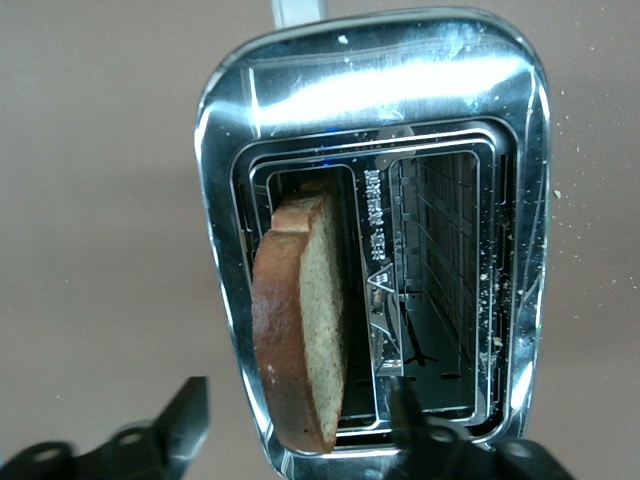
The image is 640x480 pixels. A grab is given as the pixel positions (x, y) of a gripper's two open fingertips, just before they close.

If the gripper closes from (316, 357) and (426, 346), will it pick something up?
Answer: No

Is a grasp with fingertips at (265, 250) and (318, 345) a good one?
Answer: No

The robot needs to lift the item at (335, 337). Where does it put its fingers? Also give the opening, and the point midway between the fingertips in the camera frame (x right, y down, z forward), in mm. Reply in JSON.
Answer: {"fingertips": [[245, 338], [356, 326]], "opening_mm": 48, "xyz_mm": [-10, 38, 167]}

